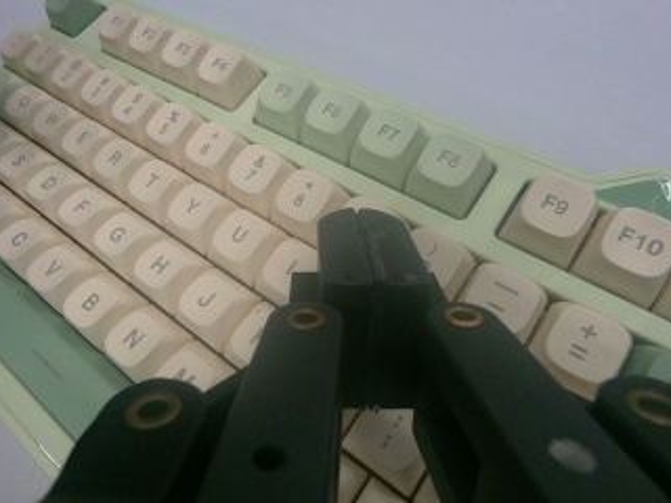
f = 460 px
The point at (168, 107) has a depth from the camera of 14.9 centimetres.
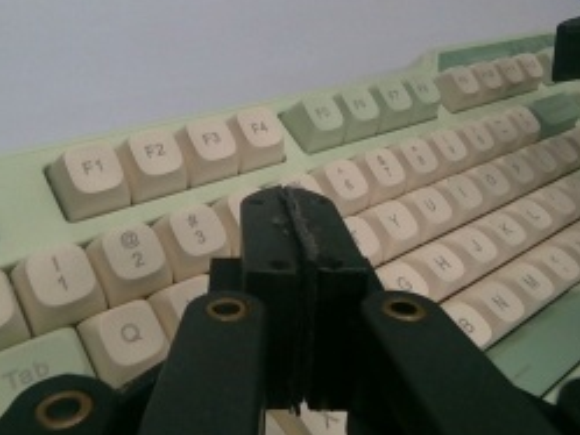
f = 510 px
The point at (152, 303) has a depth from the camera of 12.1 centimetres.
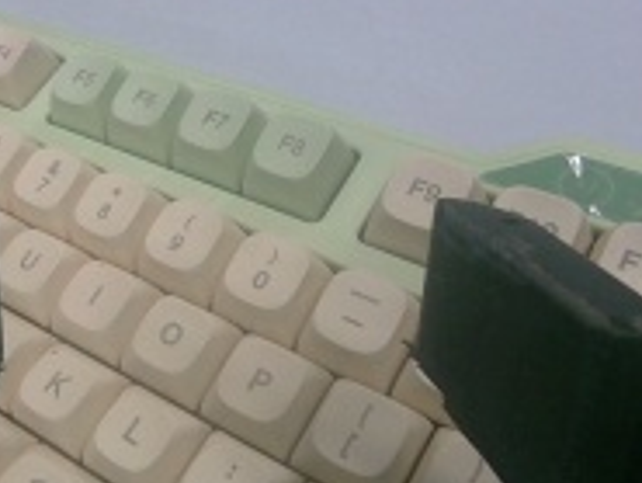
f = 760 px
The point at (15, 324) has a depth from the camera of 14.4 centimetres.
